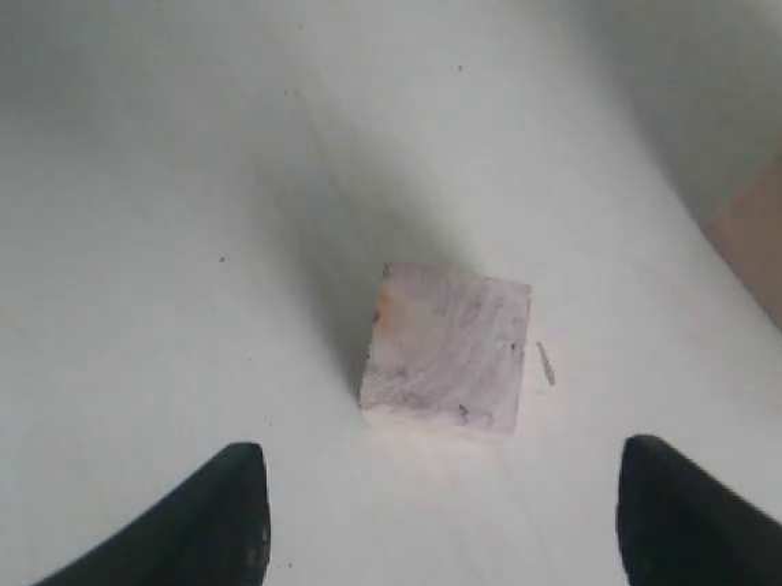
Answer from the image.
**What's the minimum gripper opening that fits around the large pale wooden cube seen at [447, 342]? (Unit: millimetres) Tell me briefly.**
The large pale wooden cube seen at [447, 342] is approximately 38 millimetres in width.

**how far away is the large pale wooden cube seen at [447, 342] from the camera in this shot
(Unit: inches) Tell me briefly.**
Measured from the camera, the large pale wooden cube seen at [447, 342] is 6.5 inches away.

